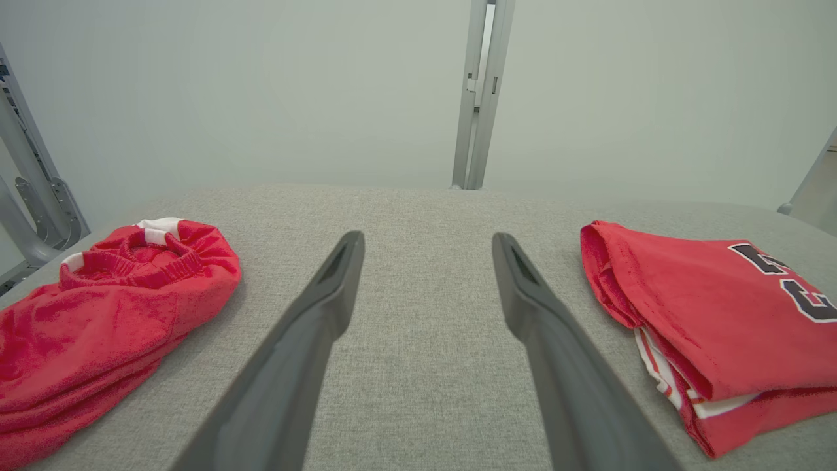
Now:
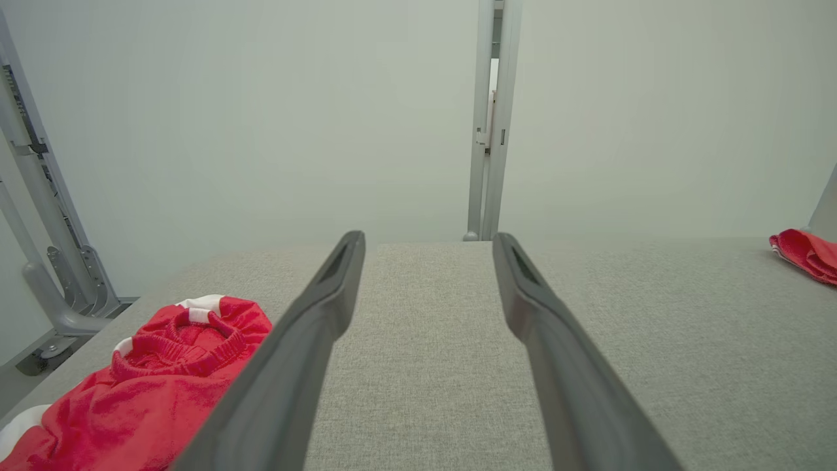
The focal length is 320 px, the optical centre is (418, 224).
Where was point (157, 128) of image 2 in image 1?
[126, 52]
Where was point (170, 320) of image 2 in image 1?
[124, 239]
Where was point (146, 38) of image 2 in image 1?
out of view
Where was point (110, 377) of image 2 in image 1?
[58, 290]
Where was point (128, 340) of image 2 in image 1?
[78, 255]
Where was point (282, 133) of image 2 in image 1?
[260, 65]
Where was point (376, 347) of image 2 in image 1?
hidden
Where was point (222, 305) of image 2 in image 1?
[181, 228]
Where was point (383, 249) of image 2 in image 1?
[359, 189]
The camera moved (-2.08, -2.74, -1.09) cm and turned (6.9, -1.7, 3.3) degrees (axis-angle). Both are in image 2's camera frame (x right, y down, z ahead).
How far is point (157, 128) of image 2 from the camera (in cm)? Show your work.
Match in image 1: (126, 52)
Lens distortion: too large to triangulate
Depth ≈ 70.5 cm
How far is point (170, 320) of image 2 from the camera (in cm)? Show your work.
Match in image 1: (124, 239)
Lens distortion: too large to triangulate
Depth ≈ 28.2 cm
